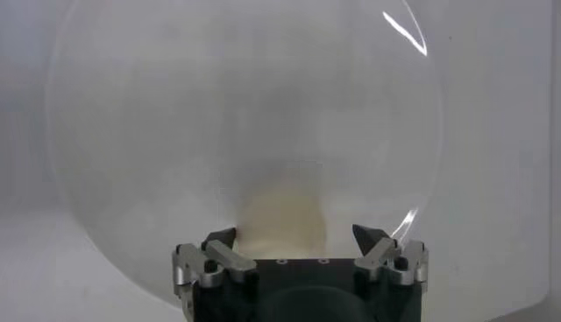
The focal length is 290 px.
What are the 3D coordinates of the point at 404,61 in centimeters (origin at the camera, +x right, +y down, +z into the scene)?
(10.8, -9.3, 25.4)

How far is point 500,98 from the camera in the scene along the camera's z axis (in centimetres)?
31.6

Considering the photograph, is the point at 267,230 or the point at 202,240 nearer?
the point at 202,240

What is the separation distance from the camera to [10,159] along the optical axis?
0.199m

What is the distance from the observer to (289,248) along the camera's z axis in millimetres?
263

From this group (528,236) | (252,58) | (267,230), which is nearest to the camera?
(252,58)

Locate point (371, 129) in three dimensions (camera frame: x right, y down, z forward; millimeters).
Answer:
(81, -34, 263)

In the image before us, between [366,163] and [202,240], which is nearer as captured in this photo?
[202,240]

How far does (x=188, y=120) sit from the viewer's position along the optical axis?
221 mm

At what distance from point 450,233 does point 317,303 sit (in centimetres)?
25.0

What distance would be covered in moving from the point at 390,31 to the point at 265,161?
6.07 inches

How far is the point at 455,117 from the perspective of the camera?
0.986ft

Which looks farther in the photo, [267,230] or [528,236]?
[528,236]

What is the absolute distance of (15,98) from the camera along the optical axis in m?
0.197

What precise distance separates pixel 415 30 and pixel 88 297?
0.346 m

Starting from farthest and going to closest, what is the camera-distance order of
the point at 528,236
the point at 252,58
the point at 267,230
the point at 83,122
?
the point at 528,236 > the point at 267,230 > the point at 252,58 > the point at 83,122

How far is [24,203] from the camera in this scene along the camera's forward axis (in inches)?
7.98

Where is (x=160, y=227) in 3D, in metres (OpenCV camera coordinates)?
(-0.093, 0.046, 0.219)

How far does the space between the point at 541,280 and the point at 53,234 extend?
529 millimetres

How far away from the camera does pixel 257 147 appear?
0.786ft

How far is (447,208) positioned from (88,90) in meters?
0.342

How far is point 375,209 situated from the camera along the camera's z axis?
269 mm

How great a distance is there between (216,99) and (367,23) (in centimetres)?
14.2
